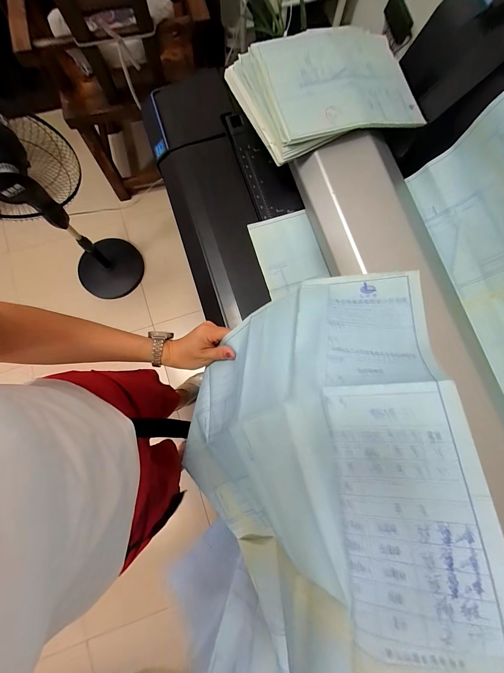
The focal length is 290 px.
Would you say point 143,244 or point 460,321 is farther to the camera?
point 143,244

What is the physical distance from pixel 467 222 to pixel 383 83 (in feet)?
1.008

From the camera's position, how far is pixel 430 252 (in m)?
0.646

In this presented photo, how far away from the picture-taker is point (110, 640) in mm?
1189

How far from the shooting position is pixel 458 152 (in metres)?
0.519

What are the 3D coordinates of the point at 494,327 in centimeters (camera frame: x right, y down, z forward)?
(45.1, -1.8, 53.4)

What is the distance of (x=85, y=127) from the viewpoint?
1164mm

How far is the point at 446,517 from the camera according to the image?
14.9 cm

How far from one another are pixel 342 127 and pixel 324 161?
6.0 cm

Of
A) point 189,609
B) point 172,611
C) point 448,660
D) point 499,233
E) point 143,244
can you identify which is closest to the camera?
point 448,660

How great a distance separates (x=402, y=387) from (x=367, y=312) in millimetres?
98

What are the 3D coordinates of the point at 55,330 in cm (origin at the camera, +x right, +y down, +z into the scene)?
(-26.4, -0.7, 38.4)

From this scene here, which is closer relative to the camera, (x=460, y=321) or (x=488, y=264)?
(x=488, y=264)

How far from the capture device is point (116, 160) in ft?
5.882

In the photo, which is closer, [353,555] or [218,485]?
[353,555]

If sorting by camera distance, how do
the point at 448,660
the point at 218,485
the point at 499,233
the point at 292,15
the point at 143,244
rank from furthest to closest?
1. the point at 143,244
2. the point at 292,15
3. the point at 499,233
4. the point at 218,485
5. the point at 448,660

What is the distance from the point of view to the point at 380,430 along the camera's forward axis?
18.4 cm

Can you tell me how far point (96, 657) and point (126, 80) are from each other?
2.325 m

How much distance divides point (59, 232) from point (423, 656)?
6.689 ft

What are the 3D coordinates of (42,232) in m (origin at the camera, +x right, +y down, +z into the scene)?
(-1.192, -0.592, 1.633)

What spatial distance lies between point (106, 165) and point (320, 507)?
167.6cm

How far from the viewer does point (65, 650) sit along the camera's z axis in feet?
3.845

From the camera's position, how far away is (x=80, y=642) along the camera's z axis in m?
1.185
